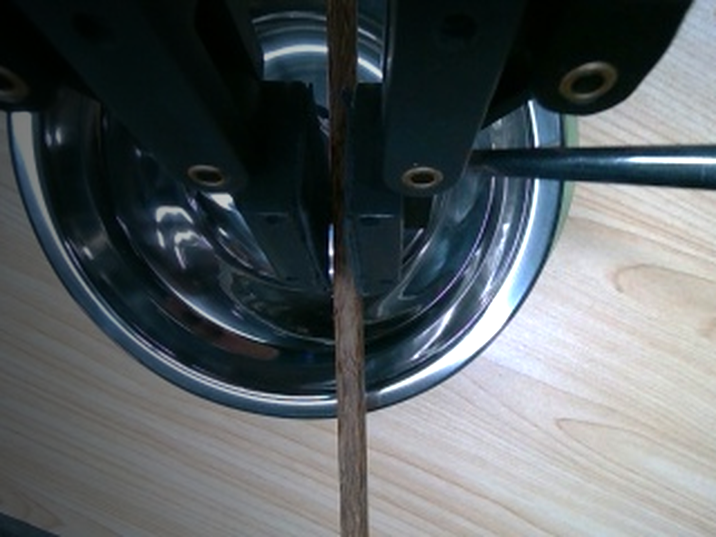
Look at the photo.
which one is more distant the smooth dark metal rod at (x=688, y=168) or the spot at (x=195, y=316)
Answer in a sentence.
Between the smooth dark metal rod at (x=688, y=168) and the spot at (x=195, y=316), the more distant from the lens is the spot at (x=195, y=316).
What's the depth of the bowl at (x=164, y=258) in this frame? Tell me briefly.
The scene depth at the bowl at (x=164, y=258) is 0.151 metres.
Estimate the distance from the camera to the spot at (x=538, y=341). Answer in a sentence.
In this image, the depth of the spot at (x=538, y=341) is roughly 0.184 metres.
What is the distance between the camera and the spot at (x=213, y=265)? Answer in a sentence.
The spot at (x=213, y=265) has a depth from the camera of 0.158 metres.
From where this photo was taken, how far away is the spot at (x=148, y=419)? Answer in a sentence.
Seen from the camera, the spot at (x=148, y=419) lies at a depth of 0.219 metres.
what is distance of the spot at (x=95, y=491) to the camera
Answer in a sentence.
The z-distance from the camera to the spot at (x=95, y=491) is 0.236 metres.
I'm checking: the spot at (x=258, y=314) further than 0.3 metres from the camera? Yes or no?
No
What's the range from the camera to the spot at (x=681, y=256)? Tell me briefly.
The spot at (x=681, y=256) is at a depth of 0.167 metres.
